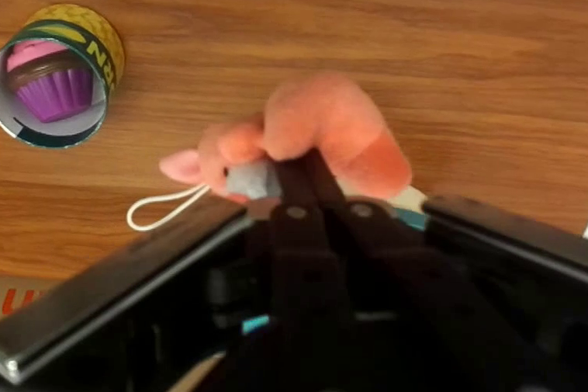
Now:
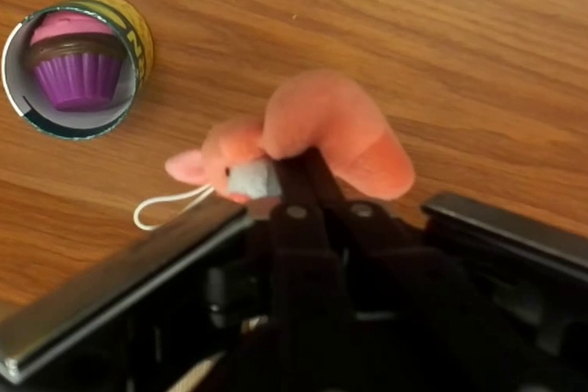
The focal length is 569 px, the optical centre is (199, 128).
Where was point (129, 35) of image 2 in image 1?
[90, 47]
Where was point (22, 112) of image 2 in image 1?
[15, 134]
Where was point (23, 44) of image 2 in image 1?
[1, 72]
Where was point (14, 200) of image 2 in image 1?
[37, 197]
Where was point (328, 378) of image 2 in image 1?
on the gripper
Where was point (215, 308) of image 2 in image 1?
moved
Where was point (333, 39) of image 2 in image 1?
[286, 0]
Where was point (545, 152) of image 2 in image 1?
[513, 63]
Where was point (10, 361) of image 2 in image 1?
on the gripper
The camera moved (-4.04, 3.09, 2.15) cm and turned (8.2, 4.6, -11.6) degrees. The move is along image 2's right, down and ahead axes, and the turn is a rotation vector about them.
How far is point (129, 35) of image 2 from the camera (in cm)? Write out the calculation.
Match in image 1: (90, 47)
Lens distortion: small
Without the rotation = (90, 47) rotated by (-8.2, -4.6, 11.6) degrees = (54, 103)
Parallax in x = 54 - 129 = -75 px
Pixels from centre = 54 - 199 = -145 px
Depth = (focal length * move right - pixels from centre * move ahead) / parallax = (569 * (-4.04) - (-145) * 2.15) / (-75) = (-2298.76 - (-311.75)) / (-75) = -1987.01 / (-75) = 26.5 cm
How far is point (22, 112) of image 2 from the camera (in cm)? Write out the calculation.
Match in image 1: (15, 134)
Lens distortion: small
Without the rotation = (15, 134) rotated by (-8.2, -4.6, 11.6) degrees = (-44, 173)
Parallax in x = -44 - 22 = -66 px
Pixels from centre = -44 - 199 = -243 px
Depth = (focal length * move right - pixels from centre * move ahead) / parallax = (569 * (-4.04) - (-243) * 2.15) / (-66) = (-2298.76 - (-522.45)) / (-66) = -1776.31 / (-66) = 26.9 cm
